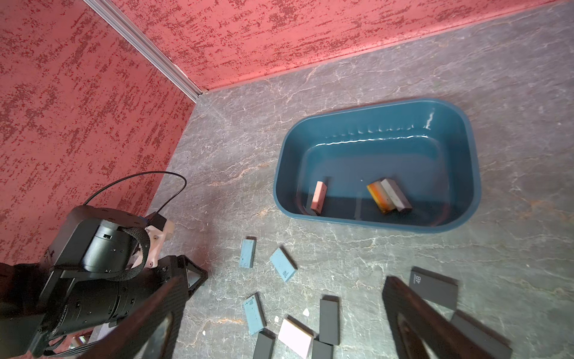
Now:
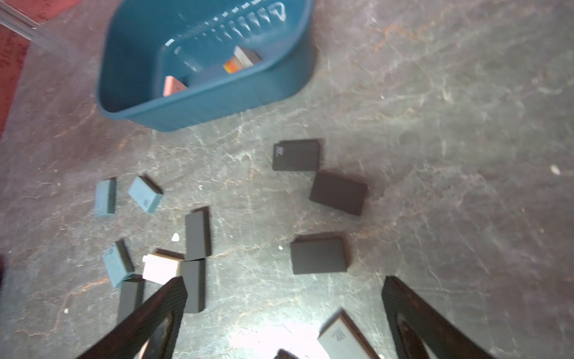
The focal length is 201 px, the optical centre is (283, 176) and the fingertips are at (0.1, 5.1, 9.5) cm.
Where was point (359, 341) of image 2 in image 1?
out of view
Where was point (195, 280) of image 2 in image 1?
out of view
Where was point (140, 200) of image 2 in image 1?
[280, 269]
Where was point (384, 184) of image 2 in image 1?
[528, 352]
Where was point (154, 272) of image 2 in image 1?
[288, 339]
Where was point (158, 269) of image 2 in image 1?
[294, 337]
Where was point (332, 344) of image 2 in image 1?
out of view
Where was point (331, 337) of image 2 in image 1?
out of view
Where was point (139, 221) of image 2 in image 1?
[274, 283]
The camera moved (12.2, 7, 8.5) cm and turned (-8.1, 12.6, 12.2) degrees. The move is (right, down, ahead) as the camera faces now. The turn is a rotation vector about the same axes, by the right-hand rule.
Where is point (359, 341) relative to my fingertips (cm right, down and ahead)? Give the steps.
Same point in image 1: out of view, so can't triangulate
Depth ≈ 14.6 cm
Right of the camera ≈ 5.5 cm
Down from the camera ≈ 11.2 cm
From the fingertips = (right, down, depth) - fingertips = (5.5, 11.2, 14.6) - (0.1, 5.1, 9.5) = (5.4, 6.1, 5.1) cm
Between the fingers? no
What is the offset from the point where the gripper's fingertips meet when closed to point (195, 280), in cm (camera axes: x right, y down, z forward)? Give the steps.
Same point in image 1: out of view, so can't triangulate
Depth ≈ 19.8 cm
Right of the camera ≈ -8.6 cm
Down from the camera ≈ 9.6 cm
From the fingertips = (right, down, depth) - fingertips = (-8.6, 9.6, 19.8) - (0.1, 5.1, 9.5) = (-8.7, 4.5, 10.3) cm
Between the fingers? no
